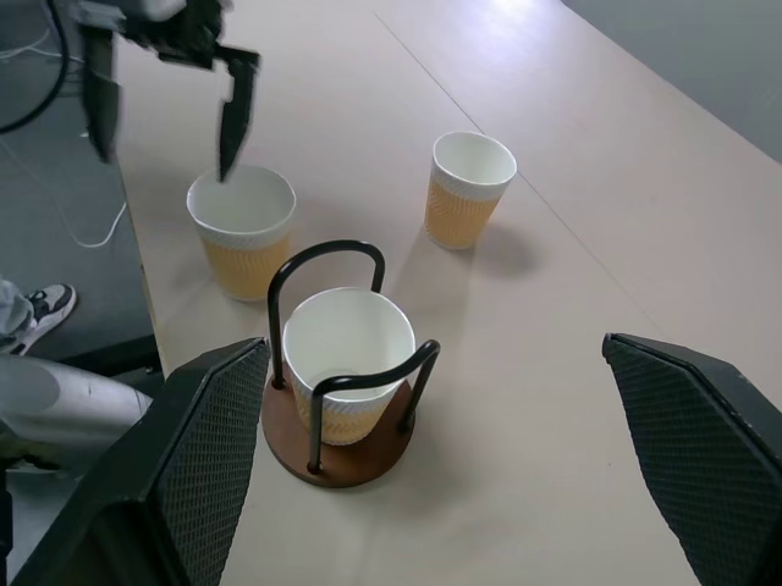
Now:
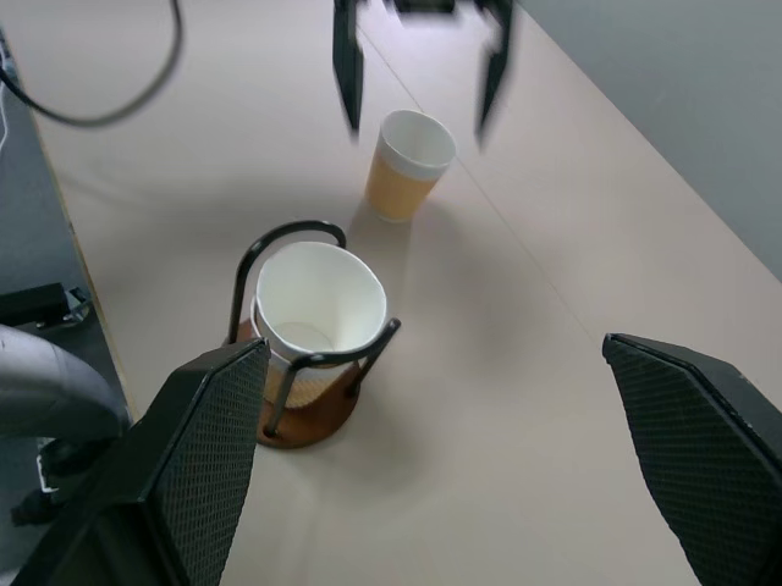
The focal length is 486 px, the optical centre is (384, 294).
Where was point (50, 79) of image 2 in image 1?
[136, 142]
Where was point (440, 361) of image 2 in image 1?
[507, 394]
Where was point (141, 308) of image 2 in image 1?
[198, 342]
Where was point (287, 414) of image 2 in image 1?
[331, 451]
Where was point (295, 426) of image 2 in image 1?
[342, 464]
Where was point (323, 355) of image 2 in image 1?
[346, 379]
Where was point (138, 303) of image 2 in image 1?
[196, 337]
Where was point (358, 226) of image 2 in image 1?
[416, 256]
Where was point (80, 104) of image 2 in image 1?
[158, 160]
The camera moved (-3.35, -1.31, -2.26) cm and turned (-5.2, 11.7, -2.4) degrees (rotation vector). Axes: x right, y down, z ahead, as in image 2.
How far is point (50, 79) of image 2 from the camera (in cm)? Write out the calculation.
Same point in image 1: (136, 142)
Lens distortion: small
Corrected for the turn = (136, 142) rotated by (5.2, -11.7, 2.4) degrees = (-10, 51)
Disparity in x = -10 - 50 = -60 px
Pixels from centre = -10 - 384 = -394 px
Depth = (focal length * move right - pixels from centre * move ahead) / disparity = (486 * (-3.35) - (-394) * (-2.26)) / (-60) = (-1628.1 - 890.44) / (-60) = -2518.54 / (-60) = 42.0 cm
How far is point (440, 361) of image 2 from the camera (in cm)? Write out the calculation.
Same point in image 1: (507, 394)
Lens distortion: small
Corrected for the turn = (507, 394) rotated by (5.2, -11.7, 2.4) degrees = (401, 349)
Disparity in x = 401 - 440 = -39 px
Pixels from centre = 401 - 384 = 17 px
Depth = (focal length * move right - pixels from centre * move ahead) / disparity = (486 * (-3.35) - 17 * (-2.26)) / (-39) = (-1628.1 - (-38.42)) / (-39) = -1589.68 / (-39) = 40.8 cm
